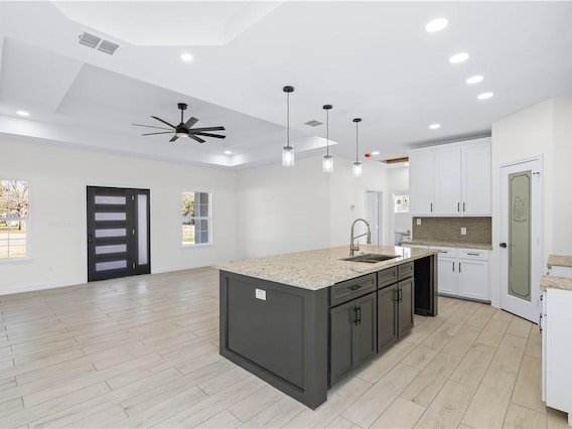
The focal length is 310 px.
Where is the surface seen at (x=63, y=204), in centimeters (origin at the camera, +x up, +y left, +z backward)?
(19, 437, -597)

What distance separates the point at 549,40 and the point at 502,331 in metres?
2.97

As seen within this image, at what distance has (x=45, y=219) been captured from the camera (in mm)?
5748

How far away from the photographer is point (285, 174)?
25.0 feet

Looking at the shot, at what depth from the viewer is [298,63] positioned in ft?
9.00

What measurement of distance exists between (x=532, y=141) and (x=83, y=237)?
25.2 ft

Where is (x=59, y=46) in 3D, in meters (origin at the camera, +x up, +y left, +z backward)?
(1.33, 1.80, -2.41)

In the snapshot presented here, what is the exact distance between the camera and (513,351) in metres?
3.04

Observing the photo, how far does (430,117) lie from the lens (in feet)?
13.9

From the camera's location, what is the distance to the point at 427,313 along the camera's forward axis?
4.10 meters

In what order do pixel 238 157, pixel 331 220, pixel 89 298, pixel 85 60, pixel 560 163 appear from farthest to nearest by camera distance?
pixel 238 157
pixel 331 220
pixel 89 298
pixel 560 163
pixel 85 60

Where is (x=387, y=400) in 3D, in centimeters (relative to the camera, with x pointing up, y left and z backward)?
(-136, -74, -225)

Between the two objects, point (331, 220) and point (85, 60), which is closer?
point (85, 60)

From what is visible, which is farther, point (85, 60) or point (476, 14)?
point (85, 60)

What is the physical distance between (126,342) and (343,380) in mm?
2321

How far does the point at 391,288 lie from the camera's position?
2996 millimetres

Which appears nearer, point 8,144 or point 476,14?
point 476,14

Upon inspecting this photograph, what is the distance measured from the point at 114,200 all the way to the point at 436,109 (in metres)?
6.40

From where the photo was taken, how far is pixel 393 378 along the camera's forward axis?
2551 mm

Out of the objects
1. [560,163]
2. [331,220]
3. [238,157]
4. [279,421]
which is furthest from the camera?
[238,157]

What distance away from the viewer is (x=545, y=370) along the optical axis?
2.07 m

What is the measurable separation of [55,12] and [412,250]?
414 centimetres

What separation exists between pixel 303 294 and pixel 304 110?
2623mm
